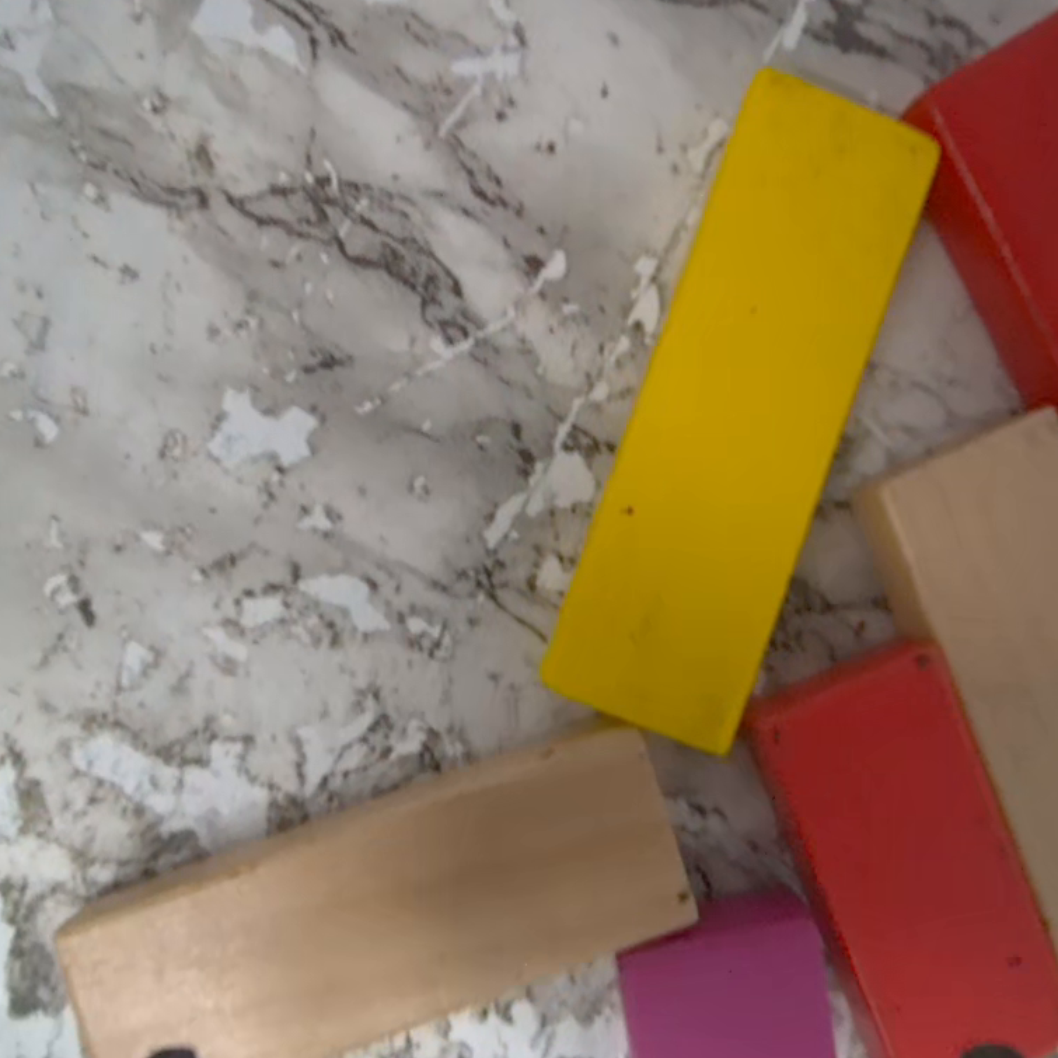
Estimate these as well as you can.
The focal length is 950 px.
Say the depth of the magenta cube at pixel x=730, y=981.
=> 0.139 meters
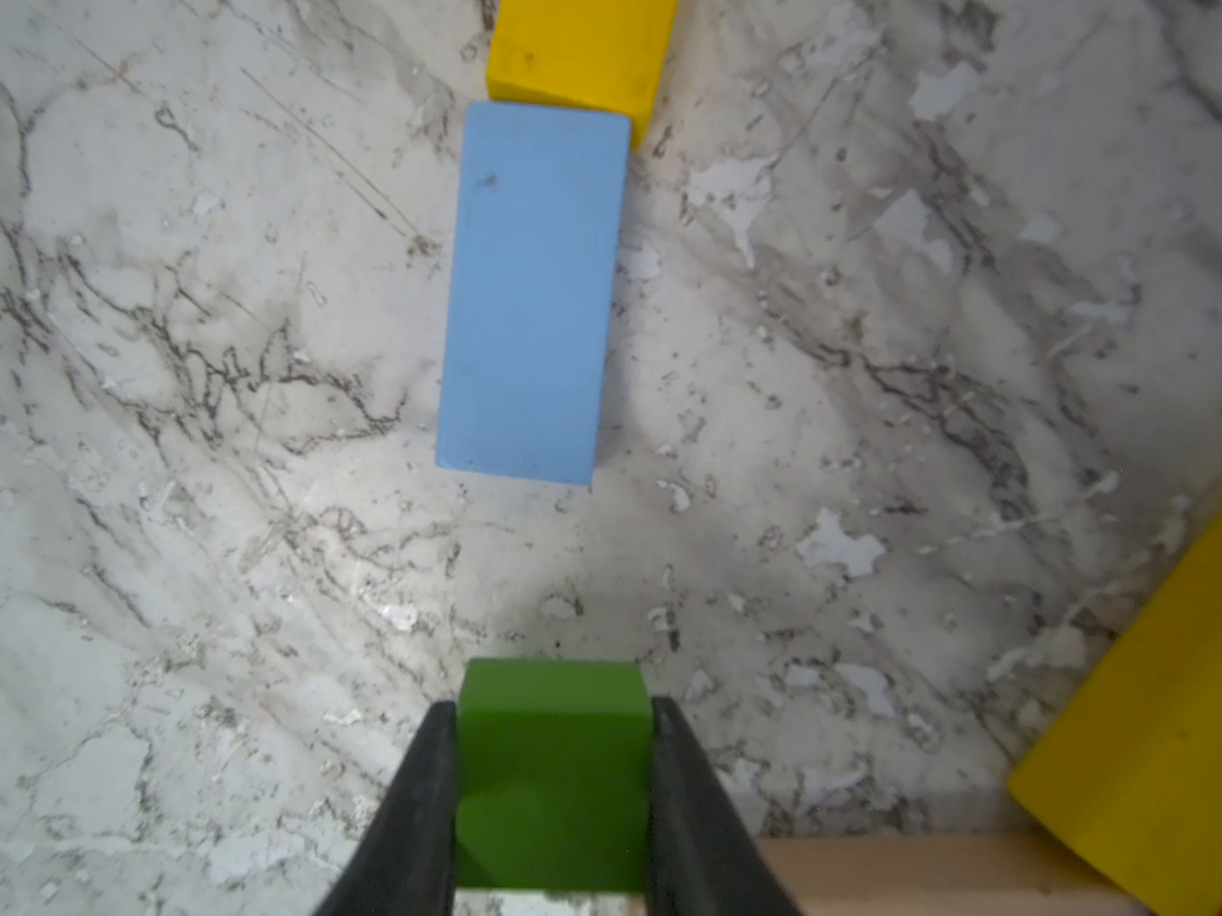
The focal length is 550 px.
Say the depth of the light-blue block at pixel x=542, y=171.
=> 0.095 meters
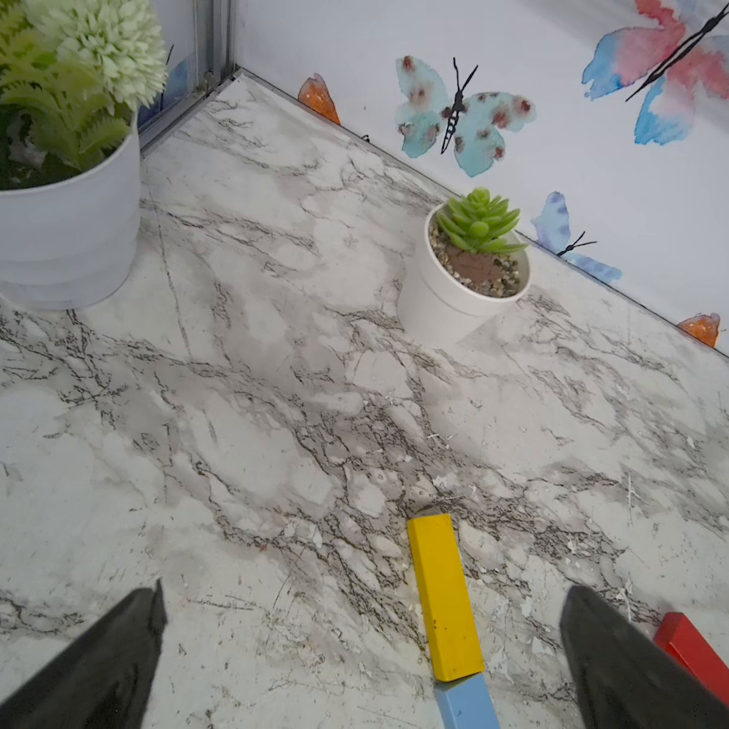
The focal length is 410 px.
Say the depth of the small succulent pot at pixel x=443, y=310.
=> 0.317 meters
